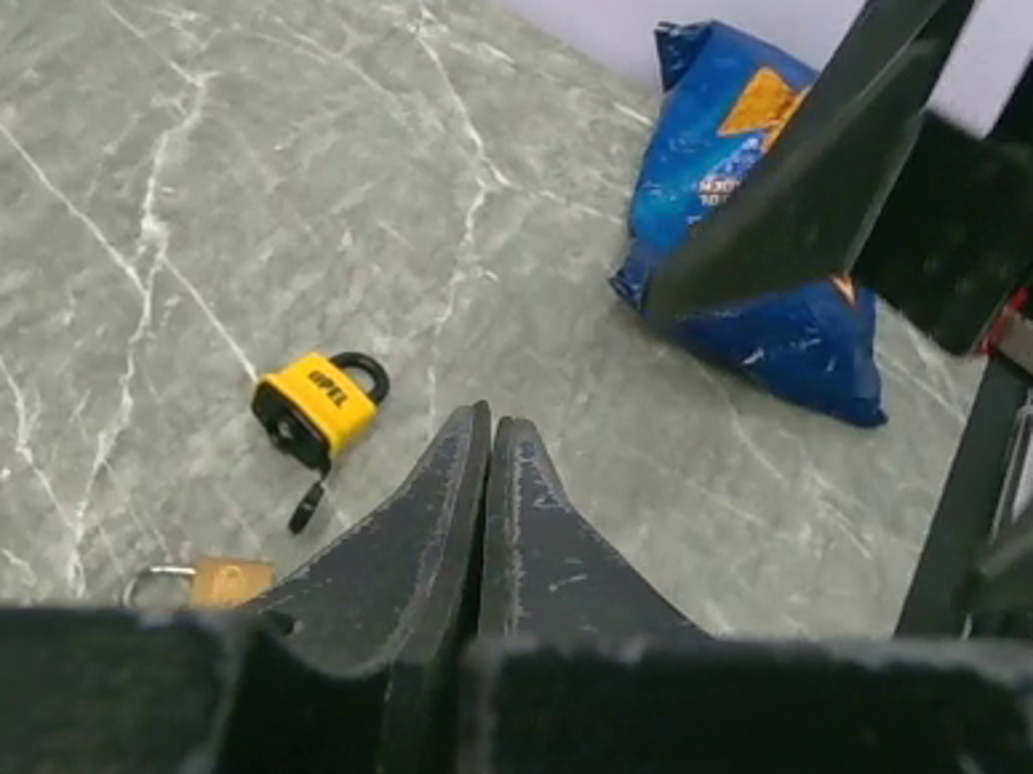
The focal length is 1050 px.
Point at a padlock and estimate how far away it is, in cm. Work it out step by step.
Position in the image: (324, 404)
Opposite edges: (288, 367), (362, 436)
Size in the image = sqrt((362 - 288)**2 + (436 - 367)**2) = 101 px
Real size ~ 4.7 cm
Depth = focal length * real size / size in the image = 1050 * 4.7 / 101 = 48.9 cm
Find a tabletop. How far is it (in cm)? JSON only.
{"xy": [14, 204], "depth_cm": 54.3}
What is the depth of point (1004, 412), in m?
0.652
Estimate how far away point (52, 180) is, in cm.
56.2
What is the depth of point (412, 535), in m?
0.098
